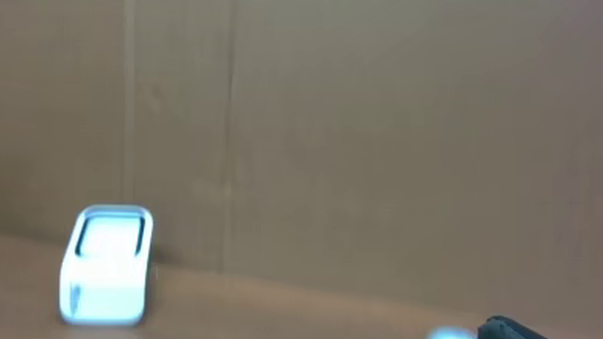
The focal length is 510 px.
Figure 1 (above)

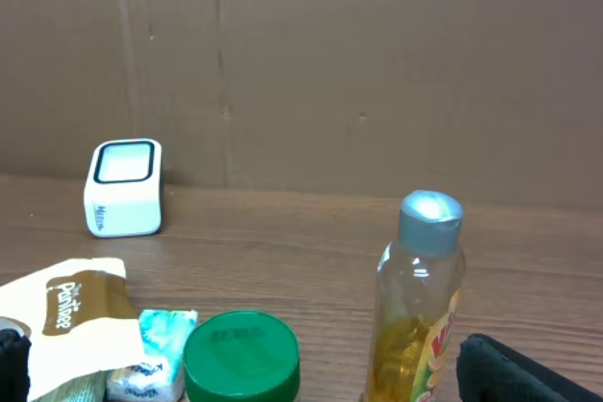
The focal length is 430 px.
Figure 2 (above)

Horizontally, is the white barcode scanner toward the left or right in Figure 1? left
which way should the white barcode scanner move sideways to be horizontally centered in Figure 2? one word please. right
